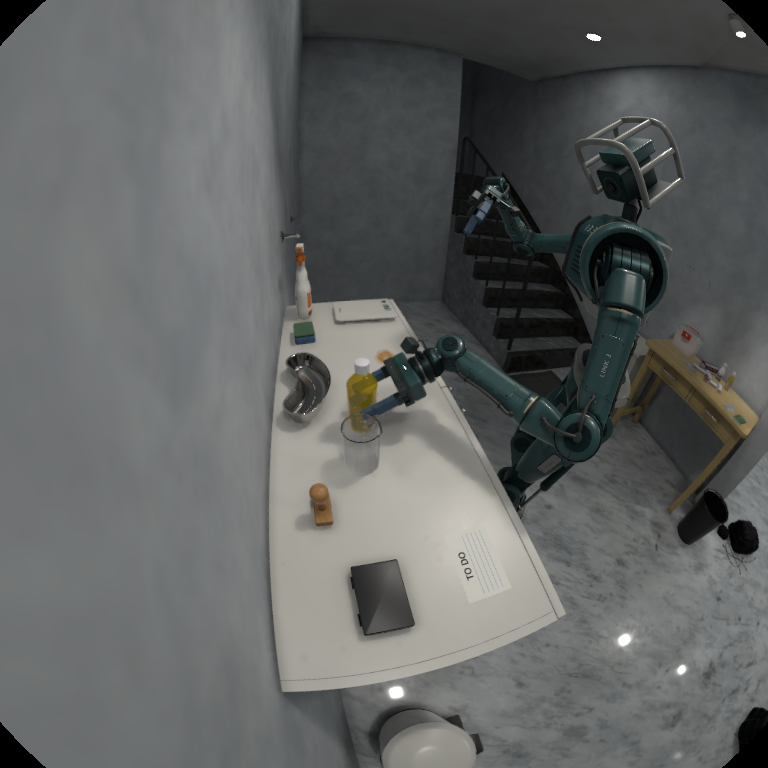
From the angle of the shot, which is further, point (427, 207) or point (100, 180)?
point (427, 207)

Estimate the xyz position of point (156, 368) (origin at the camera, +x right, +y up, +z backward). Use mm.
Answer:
(-170, 12, -187)

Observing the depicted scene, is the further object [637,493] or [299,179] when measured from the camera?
[299,179]

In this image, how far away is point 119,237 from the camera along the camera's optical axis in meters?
0.128

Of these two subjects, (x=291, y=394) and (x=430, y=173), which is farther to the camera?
(x=430, y=173)

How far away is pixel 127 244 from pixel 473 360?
0.556 meters

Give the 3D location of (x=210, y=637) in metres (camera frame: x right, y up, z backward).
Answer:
(-0.143, -0.209, -0.164)

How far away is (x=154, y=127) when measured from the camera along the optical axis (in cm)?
13.1

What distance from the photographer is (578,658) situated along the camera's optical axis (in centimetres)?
73.7

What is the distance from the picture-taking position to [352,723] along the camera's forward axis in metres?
0.609

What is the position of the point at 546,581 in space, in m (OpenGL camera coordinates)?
(0.269, -0.326, -0.387)

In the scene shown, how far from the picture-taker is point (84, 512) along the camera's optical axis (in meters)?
0.088

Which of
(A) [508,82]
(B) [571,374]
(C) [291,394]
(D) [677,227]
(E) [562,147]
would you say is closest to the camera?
(C) [291,394]

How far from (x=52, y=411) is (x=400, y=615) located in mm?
440

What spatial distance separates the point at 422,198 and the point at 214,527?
3.220 meters

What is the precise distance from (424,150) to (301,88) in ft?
4.381

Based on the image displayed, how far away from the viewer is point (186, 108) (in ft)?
0.555

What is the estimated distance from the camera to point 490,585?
39.1 centimetres

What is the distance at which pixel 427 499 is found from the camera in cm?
52.5

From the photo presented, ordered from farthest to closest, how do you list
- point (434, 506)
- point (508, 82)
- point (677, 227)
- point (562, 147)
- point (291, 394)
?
point (508, 82), point (562, 147), point (677, 227), point (291, 394), point (434, 506)

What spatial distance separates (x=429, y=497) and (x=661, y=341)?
2.018 m

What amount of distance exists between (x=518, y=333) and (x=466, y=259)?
2.914 feet

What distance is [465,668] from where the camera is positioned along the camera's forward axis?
2.601ft
